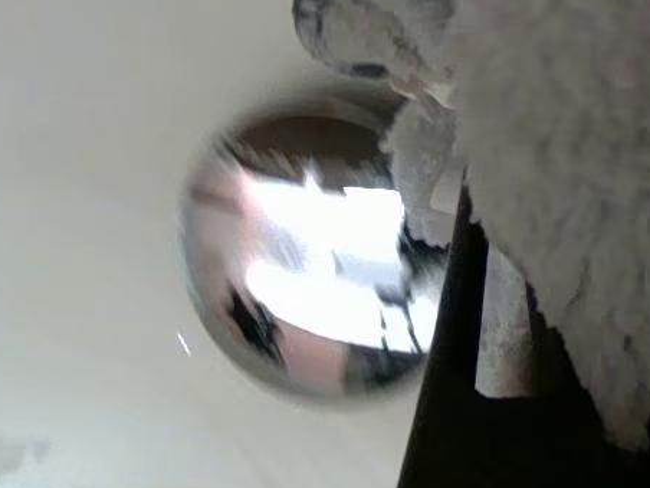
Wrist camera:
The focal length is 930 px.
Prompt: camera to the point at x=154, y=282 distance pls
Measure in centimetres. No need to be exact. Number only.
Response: 25

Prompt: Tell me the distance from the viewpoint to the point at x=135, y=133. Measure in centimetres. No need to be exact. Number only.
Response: 24

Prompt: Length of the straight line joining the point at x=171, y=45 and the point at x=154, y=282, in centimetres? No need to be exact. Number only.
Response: 6

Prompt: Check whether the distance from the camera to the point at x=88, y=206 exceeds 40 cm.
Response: No

